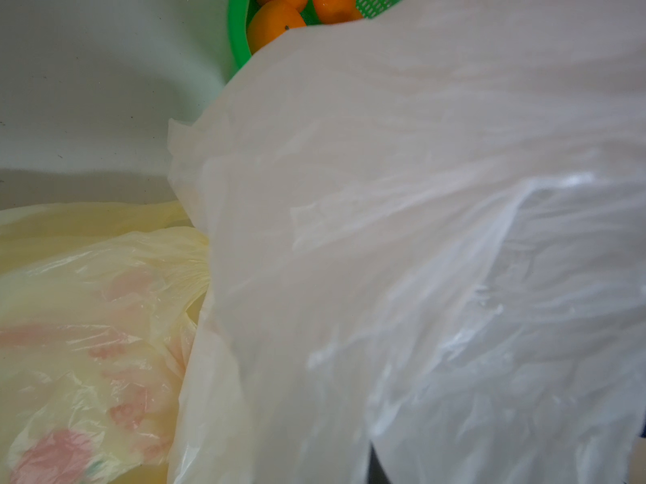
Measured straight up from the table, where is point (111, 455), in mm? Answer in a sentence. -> It's 122 millimeters up.
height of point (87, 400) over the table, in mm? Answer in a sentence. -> Its height is 124 millimeters.
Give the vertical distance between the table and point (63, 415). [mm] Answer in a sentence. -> Its height is 123 millimeters.
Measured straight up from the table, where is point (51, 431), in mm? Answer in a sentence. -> It's 122 millimeters up.
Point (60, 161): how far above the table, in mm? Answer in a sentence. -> It's 0 millimeters up.
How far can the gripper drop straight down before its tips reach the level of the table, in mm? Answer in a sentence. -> The drop is 231 millimeters.
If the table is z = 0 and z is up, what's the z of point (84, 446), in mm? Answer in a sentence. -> It's 122 millimeters up.
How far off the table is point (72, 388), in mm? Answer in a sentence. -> Its height is 123 millimeters.
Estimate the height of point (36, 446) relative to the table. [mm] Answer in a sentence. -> Its height is 120 millimeters.
